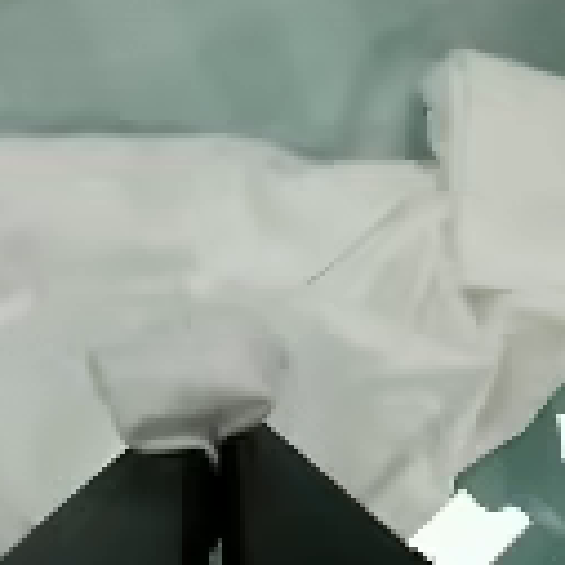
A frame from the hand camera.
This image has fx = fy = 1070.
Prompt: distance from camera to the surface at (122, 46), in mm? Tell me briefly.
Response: The estimated depth of the surface at (122, 46) from the camera is 376 mm.

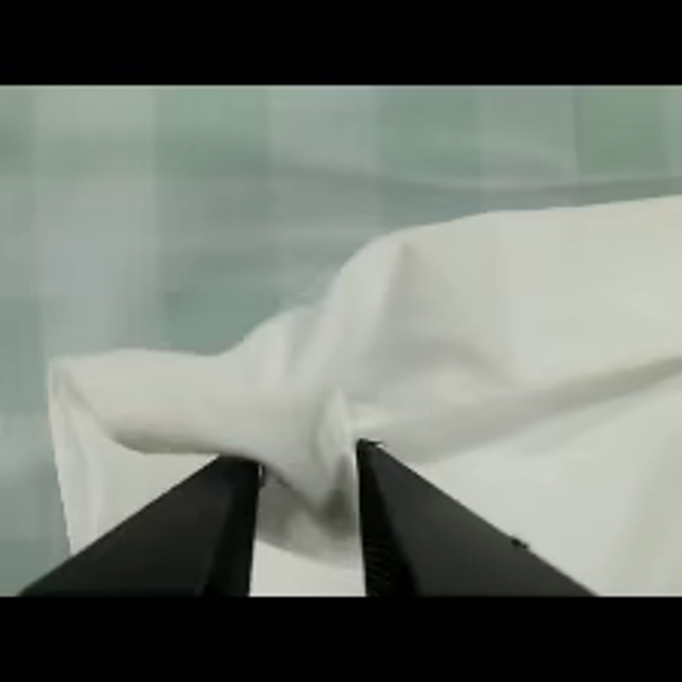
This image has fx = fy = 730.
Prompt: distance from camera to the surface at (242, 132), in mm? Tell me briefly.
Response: The estimated depth of the surface at (242, 132) from the camera is 252 mm.

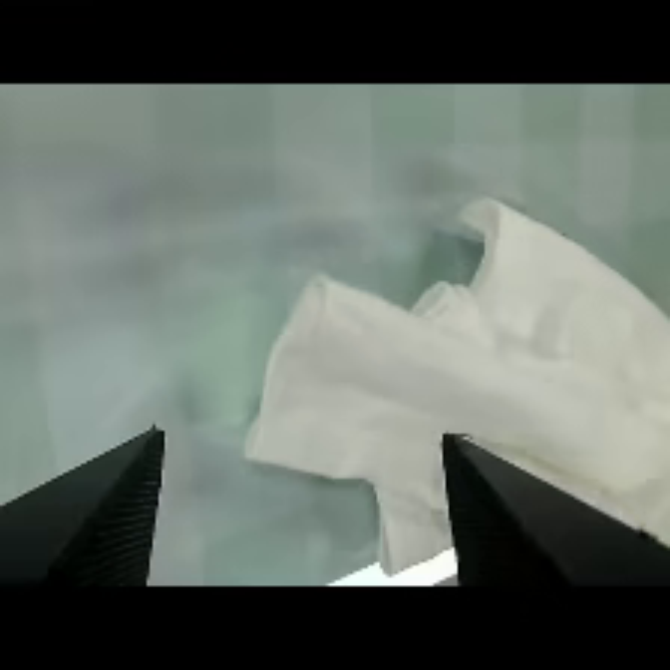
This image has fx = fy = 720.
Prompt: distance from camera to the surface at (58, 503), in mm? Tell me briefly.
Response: The estimated depth of the surface at (58, 503) from the camera is 87 mm.

